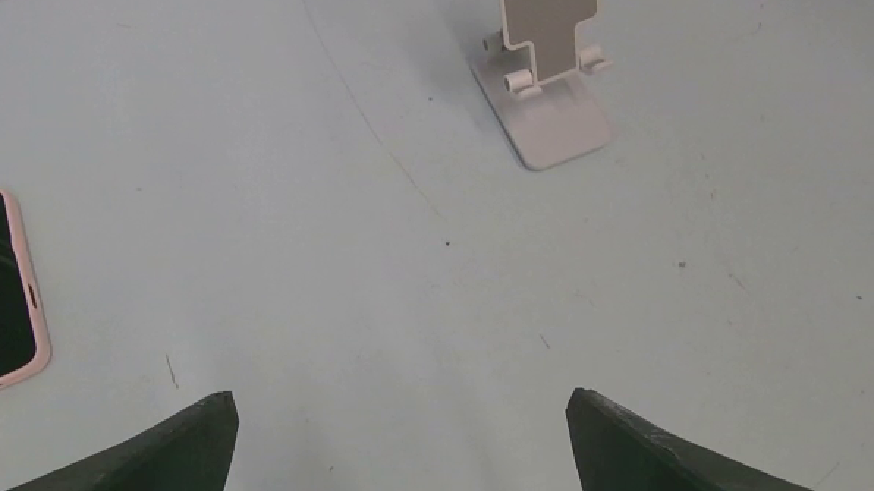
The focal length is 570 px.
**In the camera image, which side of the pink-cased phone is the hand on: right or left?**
right

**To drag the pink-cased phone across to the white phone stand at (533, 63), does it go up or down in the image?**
up

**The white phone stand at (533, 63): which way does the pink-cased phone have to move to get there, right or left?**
right

